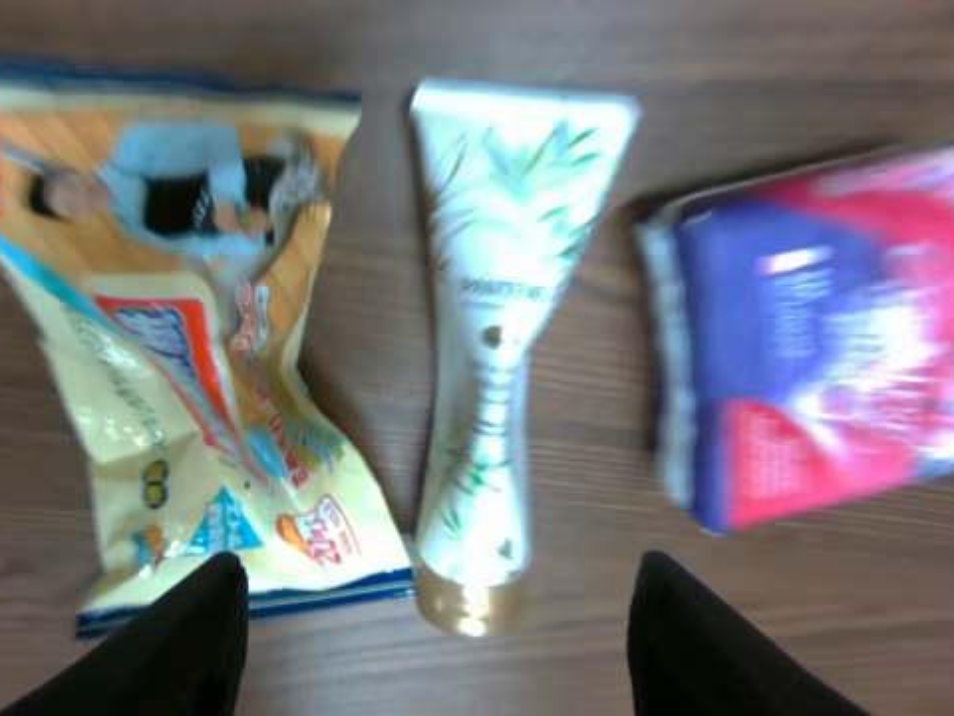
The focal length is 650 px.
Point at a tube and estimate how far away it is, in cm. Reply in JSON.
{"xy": [519, 146], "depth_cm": 22.6}
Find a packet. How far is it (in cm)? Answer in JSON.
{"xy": [843, 267], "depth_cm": 21.7}
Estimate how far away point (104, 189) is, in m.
0.197
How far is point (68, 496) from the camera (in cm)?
28.1
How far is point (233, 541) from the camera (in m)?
0.268
